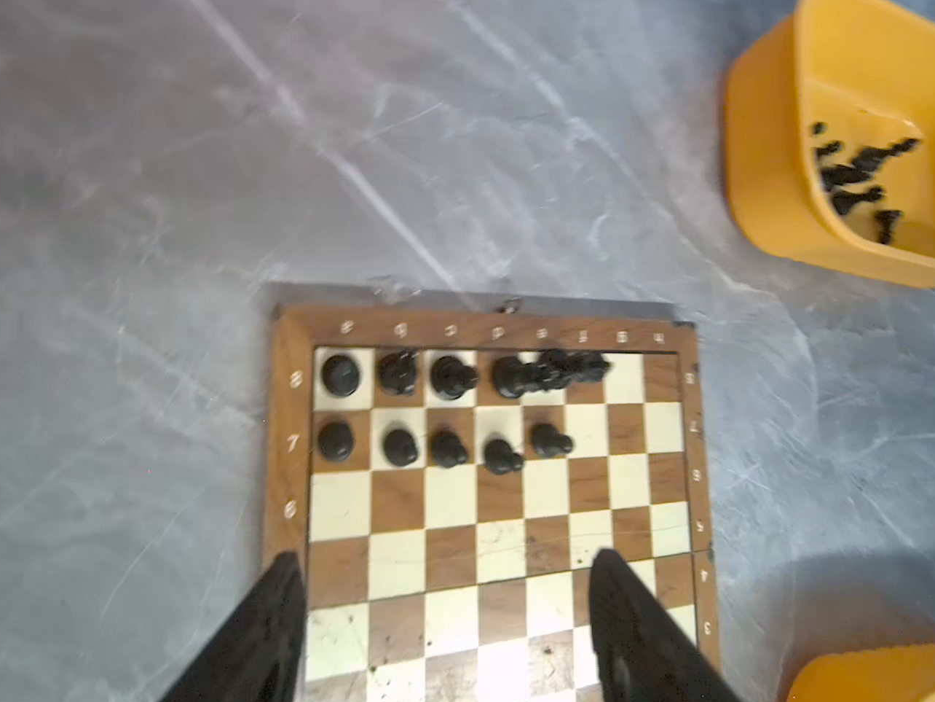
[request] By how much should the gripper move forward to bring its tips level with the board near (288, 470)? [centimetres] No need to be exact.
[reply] 10 centimetres.
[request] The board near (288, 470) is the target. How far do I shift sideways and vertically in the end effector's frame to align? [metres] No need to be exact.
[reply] Left 0.07 metres, then down 0.07 metres.
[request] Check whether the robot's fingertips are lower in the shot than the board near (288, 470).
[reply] Yes.
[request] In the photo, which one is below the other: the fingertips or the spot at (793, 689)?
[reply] The spot at (793, 689).
